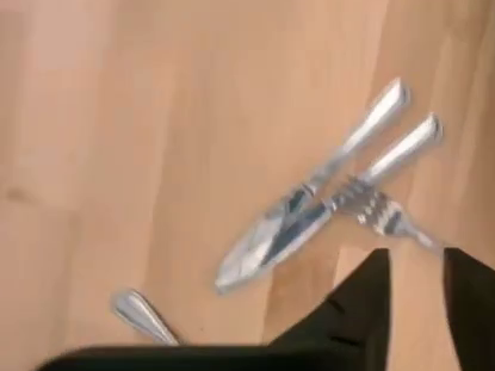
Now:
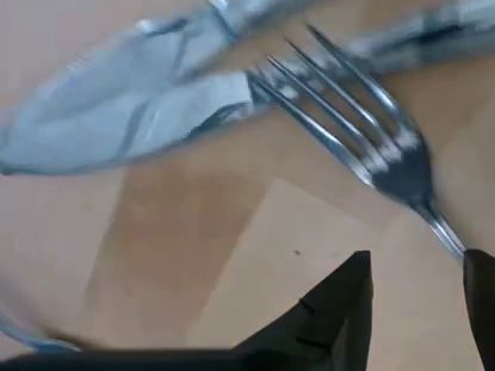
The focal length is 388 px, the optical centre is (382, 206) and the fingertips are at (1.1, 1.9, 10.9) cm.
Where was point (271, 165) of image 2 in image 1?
[338, 242]
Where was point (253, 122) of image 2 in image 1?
[327, 226]
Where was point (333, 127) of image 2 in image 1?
[361, 213]
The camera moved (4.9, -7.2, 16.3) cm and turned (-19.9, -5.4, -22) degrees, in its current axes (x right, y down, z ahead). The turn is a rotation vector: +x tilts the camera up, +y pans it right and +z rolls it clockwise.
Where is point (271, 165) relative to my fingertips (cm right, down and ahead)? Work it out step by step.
Same point in image 1: (338, 242)
Lens distortion: small
Without the rotation = (338, 242) rotated by (19.9, 5.4, 22) degrees = (389, 96)
Disparity in x = 389 - 271 = 118 px
Pixels from centre = 389 - 382 = 7 px
Depth = (focal length * move right - pixels from centre * move ahead) / disparity = (388 * 4.9 - 7 * 16.3) / 118 = (1901.2 - 114.1) / 118 = 1787.1 / 118 = 15.1 cm
Right of the camera = (x - centre x) * depth / focal length = (271 - 382) * 15.1 / 388 = -4.3 cm
Down from the camera = (y - centre y) * depth / focal length = (165 - 206) * 15.1 / 388 = -1.6 cm
Offset = (right, down, depth) - fingertips = (-4.3, -1.6, 15.1) - (1.1, 1.9, 10.9) = (-5.4, -3.5, 4.2) cm
Between the fingers? no
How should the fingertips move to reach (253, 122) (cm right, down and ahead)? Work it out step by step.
Same point in image 1: (327, 226)
Lens distortion: small
Without the rotation = (327, 226) rotated by (19.9, 5.4, 22) degrees = (384, 75)
Disparity in x = 384 - 253 = 131 px
Pixels from centre = 384 - 382 = 2 px
Depth = (focal length * move right - pixels from centre * move ahead) / disparity = (388 * 4.9 - 2 * 16.3) / 131 = (1901.2 - 32.6) / 131 = 1868.6 / 131 = 14.3 cm
Right of the camera = (x - centre x) * depth / focal length = (253 - 382) * 14.3 / 388 = -4.8 cm
Down from the camera = (y - centre y) * depth / focal length = (122 - 206) * 14.3 / 388 = -3.1 cm
Offset = (right, down, depth) - fingertips = (-4.8, -3.1, 14.3) - (1.1, 1.9, 10.9) = (-5.9, -5.0, 3.4) cm
Between the fingers? no
